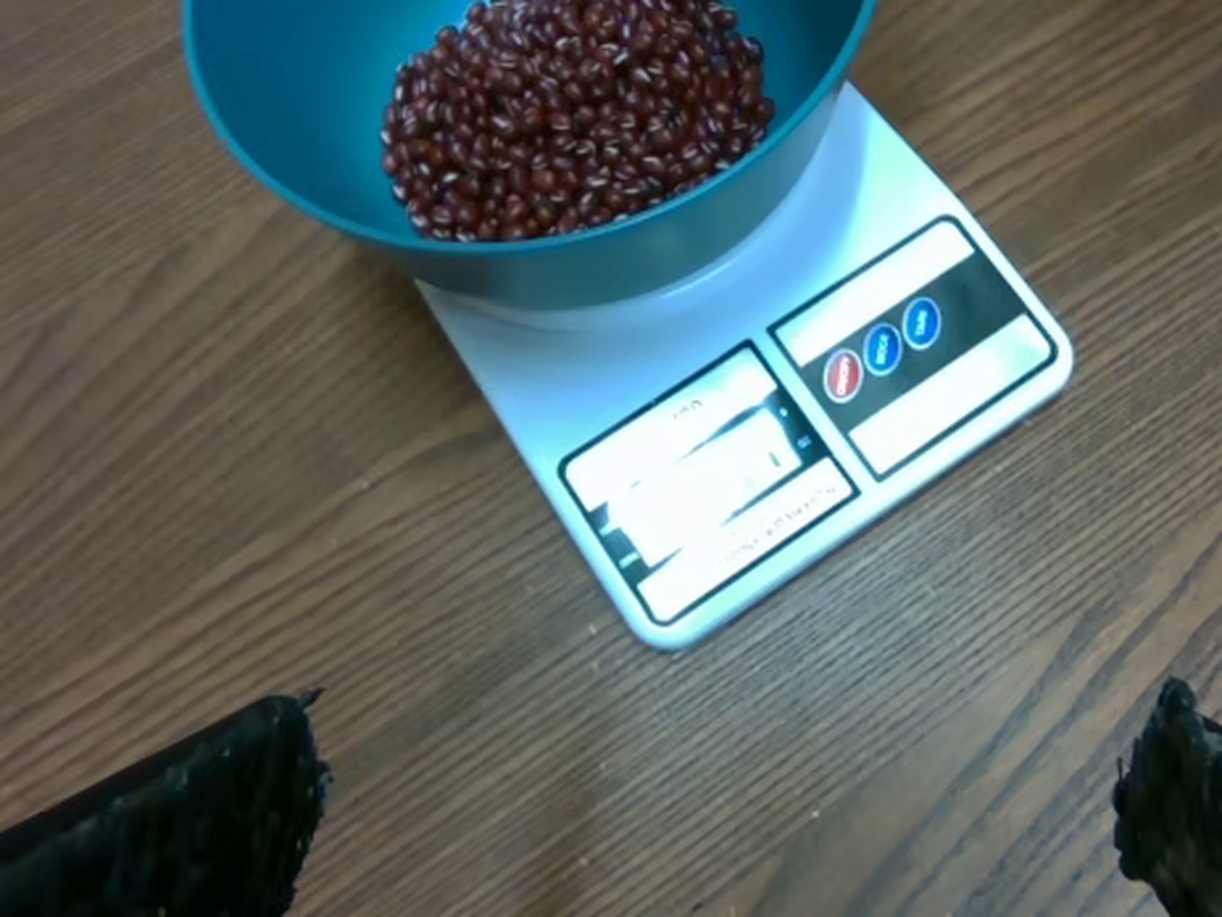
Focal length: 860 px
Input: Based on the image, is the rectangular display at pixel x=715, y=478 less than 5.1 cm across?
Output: No
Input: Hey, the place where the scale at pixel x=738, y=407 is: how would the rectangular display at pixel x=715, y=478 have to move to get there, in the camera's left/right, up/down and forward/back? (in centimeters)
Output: Right by 0.7 cm, up by 2.0 cm, forward by 0.5 cm
